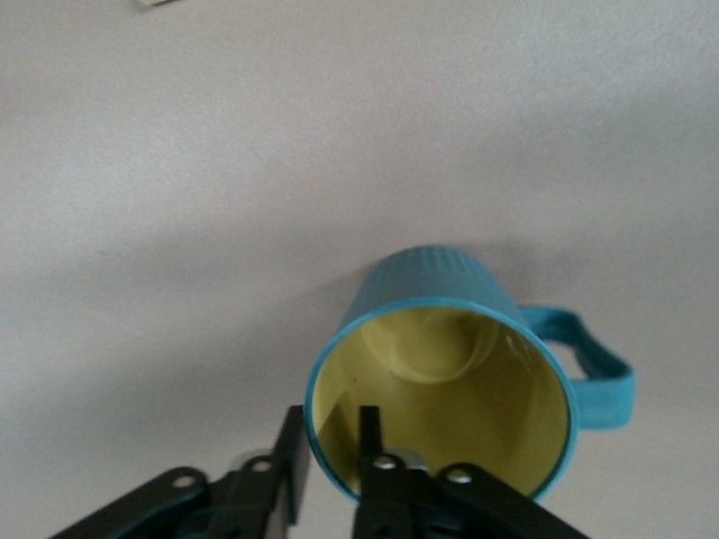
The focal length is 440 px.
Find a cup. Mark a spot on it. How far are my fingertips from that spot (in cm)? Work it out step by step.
Where the fingertips would meet: at (333, 429), depth: about 16.4 cm
Cup: at (433, 345), depth: about 21.5 cm
Ahead = object depth - fingertip depth = 21.5 - 16.4 = 5.1 cm
Right of the fingertips: about 4.6 cm
Down from the fingertips: about -2.3 cm
Straight-line distance = sqrt(ahead^2 + right^2 + down^2) = sqrt(5.1^2 + 4.6^2 + (-2.3)^2) = 7.2 cm
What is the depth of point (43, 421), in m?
0.283
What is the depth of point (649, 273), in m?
0.209
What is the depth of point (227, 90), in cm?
21.0
